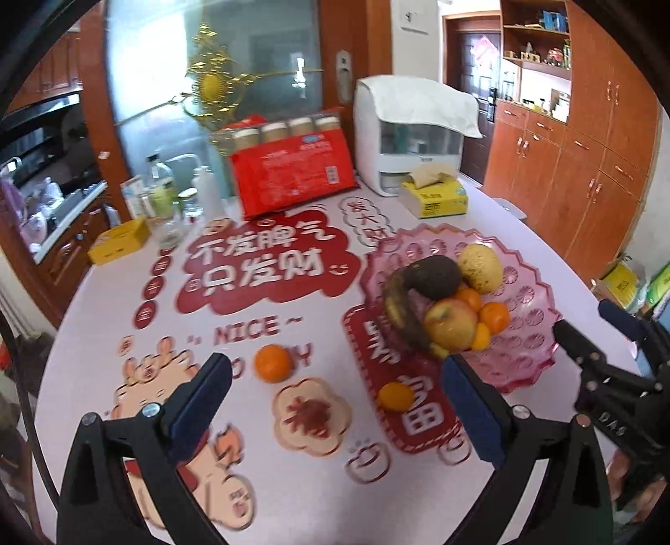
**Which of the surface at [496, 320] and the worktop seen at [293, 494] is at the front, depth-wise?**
The worktop seen at [293, 494] sits closer.

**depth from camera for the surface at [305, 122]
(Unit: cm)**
Its depth is about 50.7 centimetres.

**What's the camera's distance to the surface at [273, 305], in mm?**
Somewhere near 366 millimetres.

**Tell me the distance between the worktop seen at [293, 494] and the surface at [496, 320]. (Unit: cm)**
Roughly 30.8 centimetres in a straight line.

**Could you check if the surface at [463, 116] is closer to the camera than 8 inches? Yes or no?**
no

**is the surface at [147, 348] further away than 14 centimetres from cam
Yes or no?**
yes

